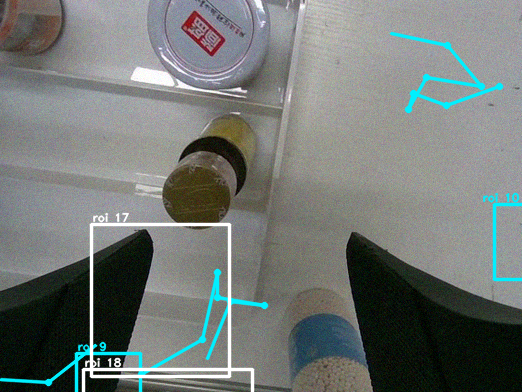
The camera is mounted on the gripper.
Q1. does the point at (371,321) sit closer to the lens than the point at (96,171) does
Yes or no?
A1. yes

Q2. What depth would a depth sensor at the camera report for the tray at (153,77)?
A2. about 27.6 cm

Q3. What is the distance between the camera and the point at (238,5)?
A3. about 17.6 cm

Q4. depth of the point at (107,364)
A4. about 10.9 cm

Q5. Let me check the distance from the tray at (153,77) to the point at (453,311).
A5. about 26.4 cm

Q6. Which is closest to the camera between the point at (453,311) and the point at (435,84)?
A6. the point at (453,311)

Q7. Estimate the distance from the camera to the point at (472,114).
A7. about 28.5 cm

